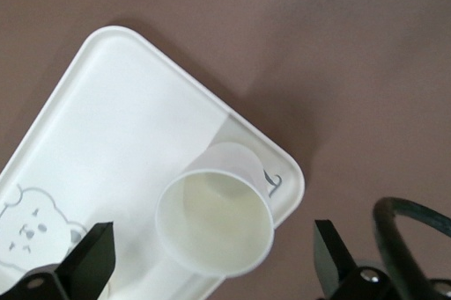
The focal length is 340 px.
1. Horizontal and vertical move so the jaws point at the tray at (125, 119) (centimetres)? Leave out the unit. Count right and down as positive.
(-8.3, -3.1)
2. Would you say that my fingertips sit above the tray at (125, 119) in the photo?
no
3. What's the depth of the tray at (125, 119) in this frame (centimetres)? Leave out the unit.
29.0
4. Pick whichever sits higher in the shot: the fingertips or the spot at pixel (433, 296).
the fingertips
